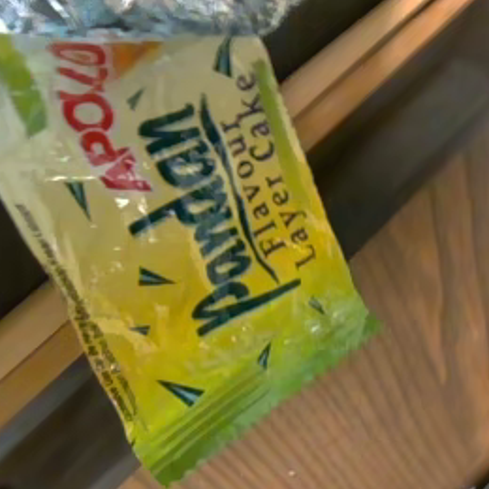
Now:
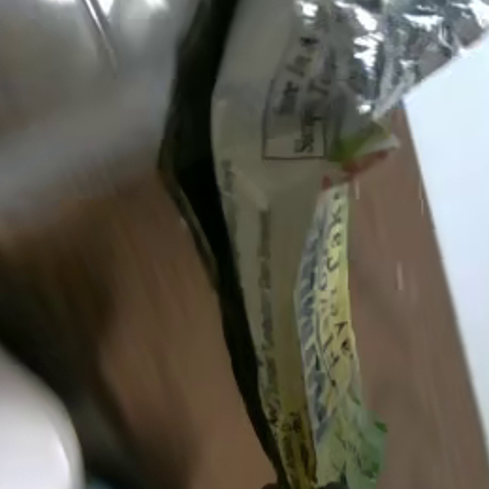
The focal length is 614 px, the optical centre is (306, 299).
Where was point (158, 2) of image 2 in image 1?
out of view
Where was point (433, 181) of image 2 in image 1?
out of view
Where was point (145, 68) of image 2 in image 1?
out of view
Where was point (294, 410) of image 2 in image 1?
moved
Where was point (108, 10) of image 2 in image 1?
out of view
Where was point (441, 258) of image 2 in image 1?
out of view
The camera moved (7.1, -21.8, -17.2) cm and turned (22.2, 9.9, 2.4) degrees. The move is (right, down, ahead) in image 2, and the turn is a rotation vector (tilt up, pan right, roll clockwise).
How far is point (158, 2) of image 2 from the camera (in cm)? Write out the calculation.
Same point in image 1: out of view, so can't triangulate
Depth by eye ≈ 27.8 cm
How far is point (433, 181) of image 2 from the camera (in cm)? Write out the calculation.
Same point in image 1: out of view, so can't triangulate
Depth by eye ≈ 44.7 cm
